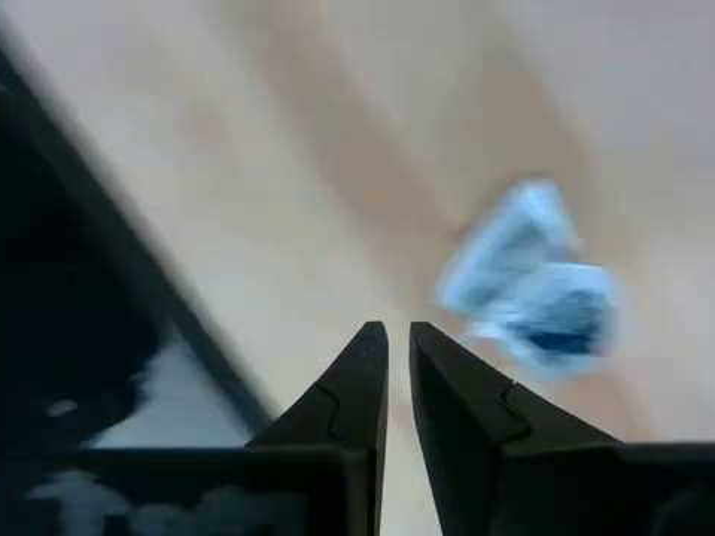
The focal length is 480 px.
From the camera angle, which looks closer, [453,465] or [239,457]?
[239,457]

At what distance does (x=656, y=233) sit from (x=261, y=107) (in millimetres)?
118

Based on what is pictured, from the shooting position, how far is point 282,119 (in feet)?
0.482

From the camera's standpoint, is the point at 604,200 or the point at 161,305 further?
the point at 161,305

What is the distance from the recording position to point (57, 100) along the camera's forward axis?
0.165m

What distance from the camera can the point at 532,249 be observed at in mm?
137

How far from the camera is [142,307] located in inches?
7.44

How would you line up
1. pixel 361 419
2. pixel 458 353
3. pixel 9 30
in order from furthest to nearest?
pixel 9 30 > pixel 458 353 > pixel 361 419

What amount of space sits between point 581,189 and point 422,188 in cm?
4.4

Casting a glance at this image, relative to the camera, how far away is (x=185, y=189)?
0.165 meters

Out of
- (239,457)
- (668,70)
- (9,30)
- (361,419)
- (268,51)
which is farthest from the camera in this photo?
(9,30)

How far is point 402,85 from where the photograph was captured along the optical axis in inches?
5.27

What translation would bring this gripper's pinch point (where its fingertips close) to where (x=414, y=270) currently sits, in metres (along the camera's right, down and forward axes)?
(0.007, -0.017, 0.044)

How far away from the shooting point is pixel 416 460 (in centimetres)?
18.1

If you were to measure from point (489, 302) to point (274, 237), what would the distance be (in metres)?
0.073

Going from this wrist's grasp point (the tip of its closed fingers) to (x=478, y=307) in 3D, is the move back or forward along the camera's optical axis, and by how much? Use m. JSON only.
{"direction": "forward", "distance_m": 0.039}

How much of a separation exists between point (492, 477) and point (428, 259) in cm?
9.5

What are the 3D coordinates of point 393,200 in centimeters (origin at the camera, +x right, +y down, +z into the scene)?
(1.1, -2.1, 14.7)

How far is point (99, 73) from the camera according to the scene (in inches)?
6.21

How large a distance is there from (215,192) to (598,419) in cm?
14.6

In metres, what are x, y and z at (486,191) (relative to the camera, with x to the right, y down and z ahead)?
(0.037, -0.022, 0.138)

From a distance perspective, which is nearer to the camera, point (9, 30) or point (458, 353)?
point (458, 353)

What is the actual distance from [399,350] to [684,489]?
131mm

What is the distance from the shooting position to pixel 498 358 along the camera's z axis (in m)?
0.156

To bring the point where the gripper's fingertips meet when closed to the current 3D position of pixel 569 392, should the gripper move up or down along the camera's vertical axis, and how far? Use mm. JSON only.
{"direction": "down", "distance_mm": 22}

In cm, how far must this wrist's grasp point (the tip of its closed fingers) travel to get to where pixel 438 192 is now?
5.3

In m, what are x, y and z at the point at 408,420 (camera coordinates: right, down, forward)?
(0.019, 0.055, 0.176)
